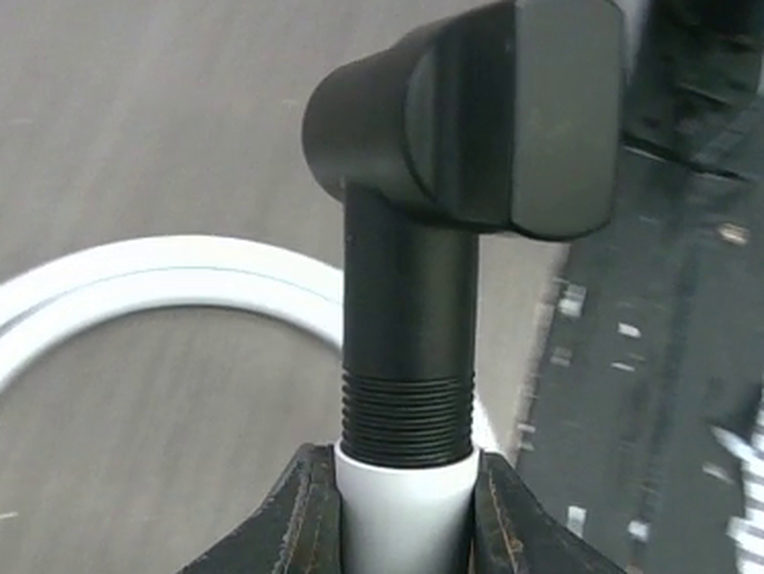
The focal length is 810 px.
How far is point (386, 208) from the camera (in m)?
0.105
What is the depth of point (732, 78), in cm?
39.4
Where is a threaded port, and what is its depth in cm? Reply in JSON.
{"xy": [402, 423], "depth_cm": 11.5}
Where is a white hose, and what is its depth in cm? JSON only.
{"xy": [82, 290], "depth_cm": 29.9}
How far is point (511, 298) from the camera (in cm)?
34.5
